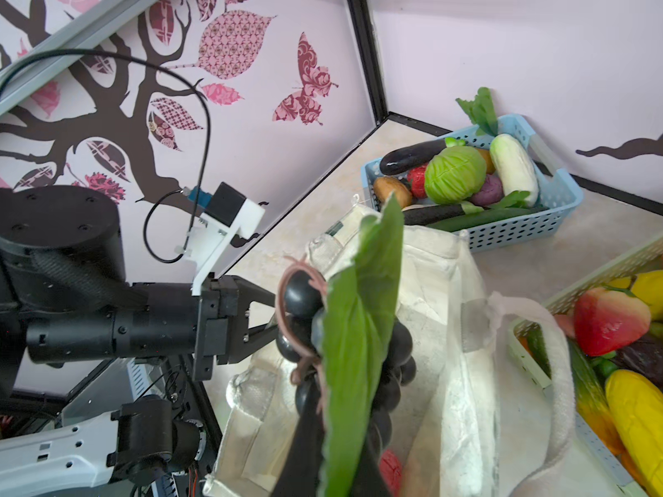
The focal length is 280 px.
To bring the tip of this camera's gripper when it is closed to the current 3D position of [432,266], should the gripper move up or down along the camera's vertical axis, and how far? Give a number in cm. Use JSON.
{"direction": "up", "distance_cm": 3.2}

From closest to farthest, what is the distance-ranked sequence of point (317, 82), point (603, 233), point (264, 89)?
point (603, 233)
point (264, 89)
point (317, 82)

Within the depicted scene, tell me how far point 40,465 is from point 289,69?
68.0 cm

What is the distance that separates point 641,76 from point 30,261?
65.6 cm

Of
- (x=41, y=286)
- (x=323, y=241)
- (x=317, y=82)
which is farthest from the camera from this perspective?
(x=317, y=82)

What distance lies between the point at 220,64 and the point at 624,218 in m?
0.715

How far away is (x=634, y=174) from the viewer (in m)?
0.444

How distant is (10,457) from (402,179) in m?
0.637

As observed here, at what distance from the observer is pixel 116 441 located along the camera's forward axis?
0.346m

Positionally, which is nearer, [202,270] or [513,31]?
[202,270]

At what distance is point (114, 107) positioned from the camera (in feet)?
1.458

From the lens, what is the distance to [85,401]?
60.3 centimetres

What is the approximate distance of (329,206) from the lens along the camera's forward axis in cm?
64.5

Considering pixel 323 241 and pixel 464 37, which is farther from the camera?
pixel 464 37

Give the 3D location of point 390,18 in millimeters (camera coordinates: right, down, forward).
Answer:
(127, -463, 580)

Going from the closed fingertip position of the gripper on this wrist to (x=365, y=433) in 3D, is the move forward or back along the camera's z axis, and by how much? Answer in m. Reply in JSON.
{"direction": "back", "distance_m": 0.029}

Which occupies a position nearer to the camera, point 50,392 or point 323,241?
point 323,241

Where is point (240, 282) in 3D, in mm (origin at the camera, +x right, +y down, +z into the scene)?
(-84, 29, 257)

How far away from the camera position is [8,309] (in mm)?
169

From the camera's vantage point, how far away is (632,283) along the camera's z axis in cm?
33.9

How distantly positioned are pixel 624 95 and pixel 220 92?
2.145 feet

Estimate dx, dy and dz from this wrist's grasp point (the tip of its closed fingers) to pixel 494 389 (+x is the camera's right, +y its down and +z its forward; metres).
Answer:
(0.114, 0.045, 0.101)

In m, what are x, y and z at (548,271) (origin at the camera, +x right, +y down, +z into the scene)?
(0.331, 0.032, 0.427)

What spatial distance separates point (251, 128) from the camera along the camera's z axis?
1.963ft

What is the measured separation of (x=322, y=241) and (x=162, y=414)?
1.070 feet

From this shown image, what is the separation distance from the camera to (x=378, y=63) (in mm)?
682

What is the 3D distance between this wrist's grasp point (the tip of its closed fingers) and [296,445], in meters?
0.029
